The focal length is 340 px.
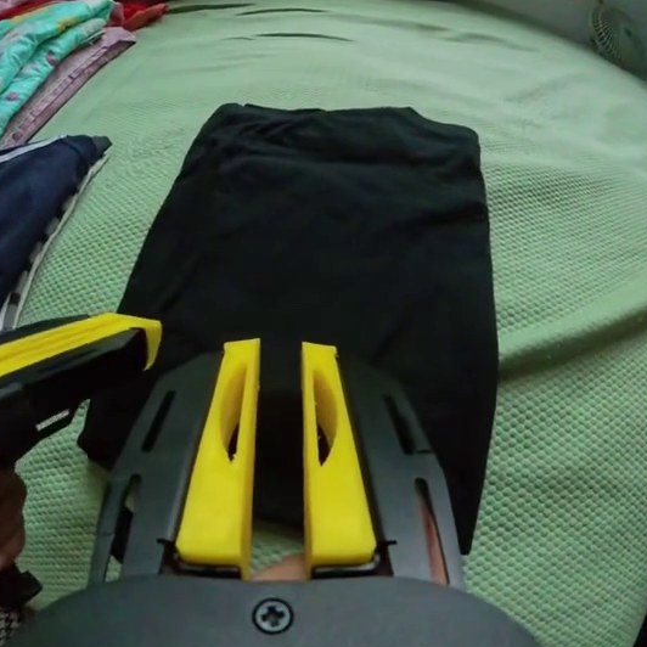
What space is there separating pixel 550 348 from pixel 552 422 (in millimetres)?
52

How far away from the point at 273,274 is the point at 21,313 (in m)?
0.240

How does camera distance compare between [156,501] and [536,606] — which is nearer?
[156,501]

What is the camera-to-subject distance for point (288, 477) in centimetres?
18.6

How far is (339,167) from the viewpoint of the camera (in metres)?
0.283

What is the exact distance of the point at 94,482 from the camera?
187 millimetres

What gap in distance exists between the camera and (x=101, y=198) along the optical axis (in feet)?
0.959

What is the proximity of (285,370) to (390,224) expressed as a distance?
139 mm

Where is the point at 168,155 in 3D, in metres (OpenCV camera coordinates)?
(-0.161, -0.185, 0.319)

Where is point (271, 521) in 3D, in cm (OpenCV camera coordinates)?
(-2.9, 11.8, 18.0)

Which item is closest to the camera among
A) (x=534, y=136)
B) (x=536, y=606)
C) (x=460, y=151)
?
(x=536, y=606)

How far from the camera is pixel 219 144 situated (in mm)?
282

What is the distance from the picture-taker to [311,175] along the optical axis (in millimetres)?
275

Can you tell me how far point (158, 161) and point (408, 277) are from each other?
28.3cm

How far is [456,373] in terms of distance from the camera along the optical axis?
8.07 inches

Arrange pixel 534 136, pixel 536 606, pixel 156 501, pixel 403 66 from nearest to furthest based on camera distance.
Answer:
pixel 156 501 < pixel 536 606 < pixel 534 136 < pixel 403 66

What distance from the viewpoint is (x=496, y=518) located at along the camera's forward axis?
0.600 feet

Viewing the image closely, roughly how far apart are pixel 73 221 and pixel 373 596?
381 millimetres

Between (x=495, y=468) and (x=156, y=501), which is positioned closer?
(x=156, y=501)

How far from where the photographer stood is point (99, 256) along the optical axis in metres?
0.256

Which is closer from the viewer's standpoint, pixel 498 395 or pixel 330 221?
pixel 498 395

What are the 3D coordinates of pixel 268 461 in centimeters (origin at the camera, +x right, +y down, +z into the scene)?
(-3.2, 8.2, 18.9)

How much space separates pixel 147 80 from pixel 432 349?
592mm
